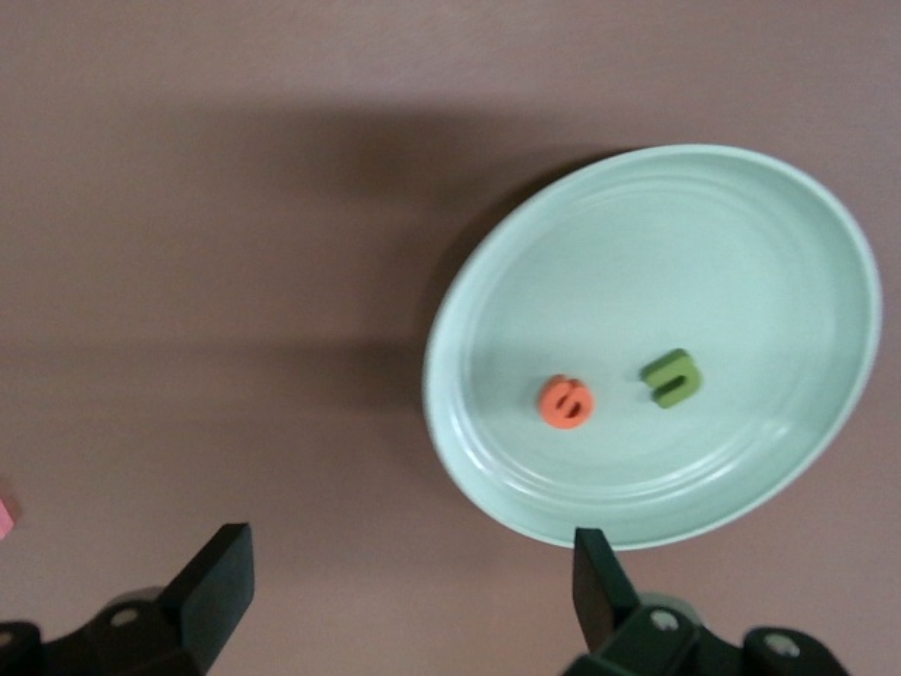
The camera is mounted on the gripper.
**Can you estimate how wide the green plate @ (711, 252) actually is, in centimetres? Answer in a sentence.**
That'd be about 19.5 cm.

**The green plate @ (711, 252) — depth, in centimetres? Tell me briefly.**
23.8 cm.

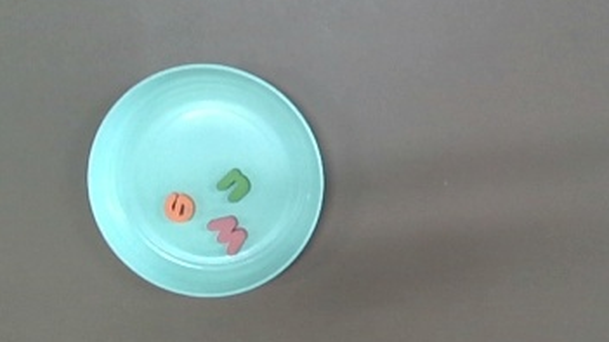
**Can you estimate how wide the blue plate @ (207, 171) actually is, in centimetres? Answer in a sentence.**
That'd be about 19.8 cm.

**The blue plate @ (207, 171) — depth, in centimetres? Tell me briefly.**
58.4 cm.

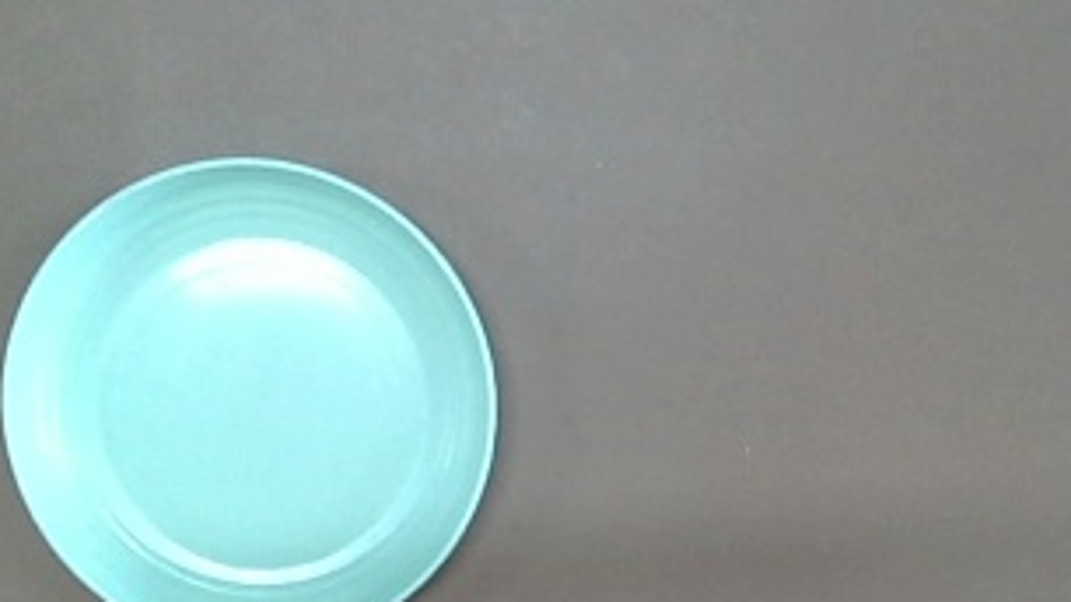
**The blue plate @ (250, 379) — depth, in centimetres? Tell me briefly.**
56.3 cm.

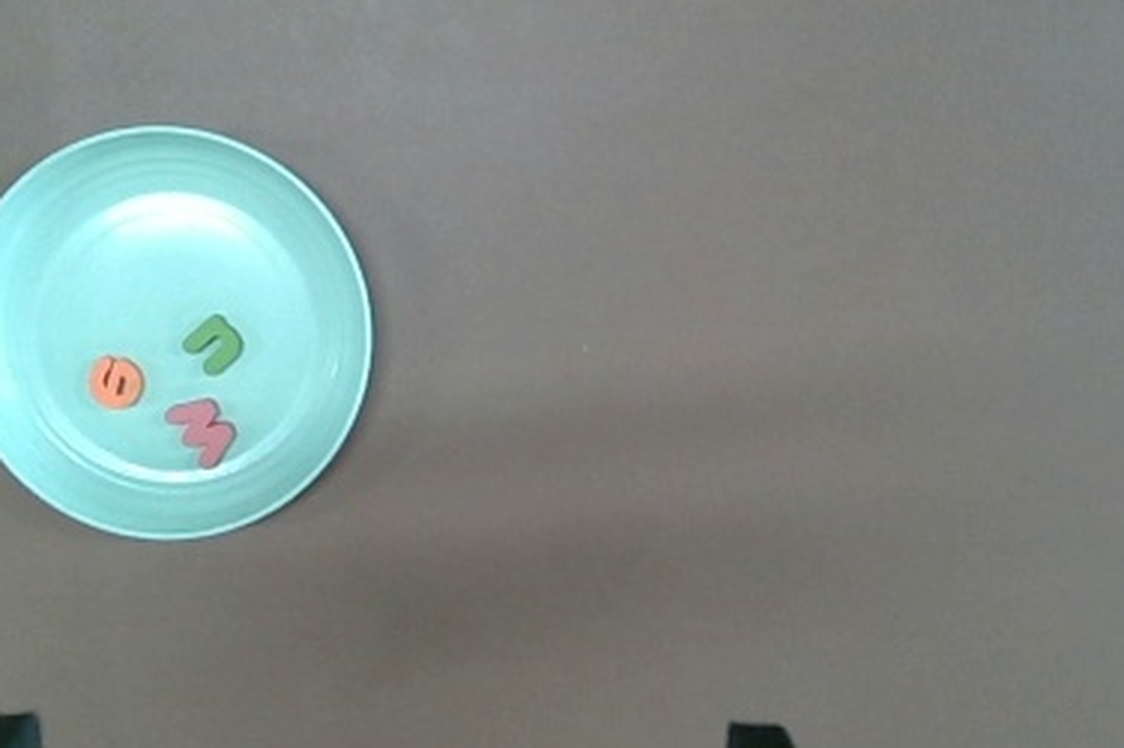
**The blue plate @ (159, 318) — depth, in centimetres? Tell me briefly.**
57.1 cm.

